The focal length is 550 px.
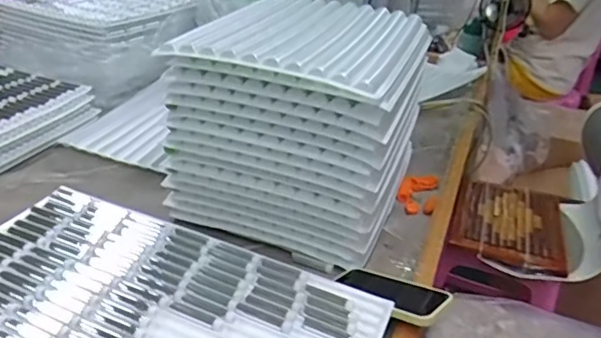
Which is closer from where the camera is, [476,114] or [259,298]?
[259,298]

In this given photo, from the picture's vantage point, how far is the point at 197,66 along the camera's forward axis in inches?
28.23

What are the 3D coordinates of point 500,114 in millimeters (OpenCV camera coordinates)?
(666, -179, 1886)

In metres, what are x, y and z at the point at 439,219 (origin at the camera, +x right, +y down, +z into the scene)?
(0.223, 0.082, 0.899)

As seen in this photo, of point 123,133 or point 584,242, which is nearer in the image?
point 123,133

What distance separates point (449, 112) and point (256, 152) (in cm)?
78.7

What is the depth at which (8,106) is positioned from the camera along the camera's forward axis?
3.320 ft

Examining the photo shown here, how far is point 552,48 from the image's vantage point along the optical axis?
8.131ft

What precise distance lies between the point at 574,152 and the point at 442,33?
1.927 feet

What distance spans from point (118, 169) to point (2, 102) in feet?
0.941

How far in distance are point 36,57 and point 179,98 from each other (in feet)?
2.095

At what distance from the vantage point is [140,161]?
978mm

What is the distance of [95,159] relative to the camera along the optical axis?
3.237 ft

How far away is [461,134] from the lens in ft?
3.875

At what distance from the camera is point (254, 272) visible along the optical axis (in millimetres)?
657

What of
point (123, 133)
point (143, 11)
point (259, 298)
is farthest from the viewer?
point (143, 11)

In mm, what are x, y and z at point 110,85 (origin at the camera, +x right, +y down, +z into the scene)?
(-425, -188, 1205)

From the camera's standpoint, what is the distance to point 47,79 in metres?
1.142

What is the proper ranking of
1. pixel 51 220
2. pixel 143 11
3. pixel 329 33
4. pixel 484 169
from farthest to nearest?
pixel 484 169, pixel 143 11, pixel 329 33, pixel 51 220

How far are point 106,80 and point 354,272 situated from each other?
73.8 cm

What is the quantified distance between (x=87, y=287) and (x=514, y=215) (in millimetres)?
1106

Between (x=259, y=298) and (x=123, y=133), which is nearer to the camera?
(x=259, y=298)

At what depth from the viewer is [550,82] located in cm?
241.6
